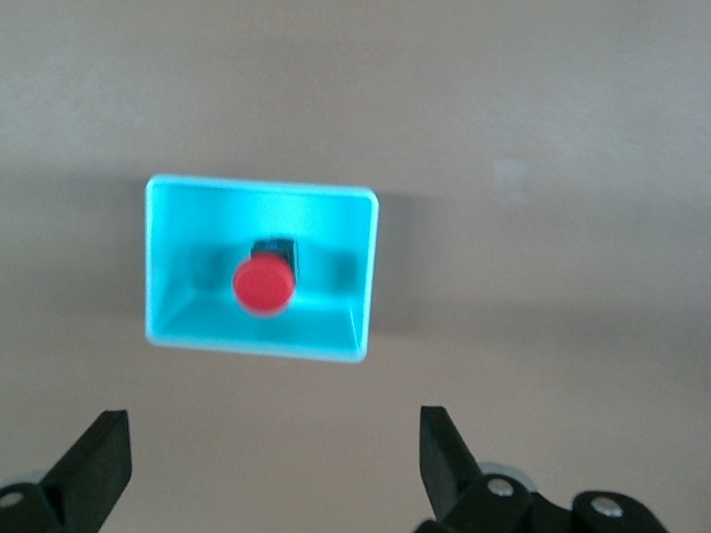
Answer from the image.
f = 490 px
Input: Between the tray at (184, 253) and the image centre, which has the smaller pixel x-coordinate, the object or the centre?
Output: the object
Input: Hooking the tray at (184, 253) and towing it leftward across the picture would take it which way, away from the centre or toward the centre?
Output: away from the centre
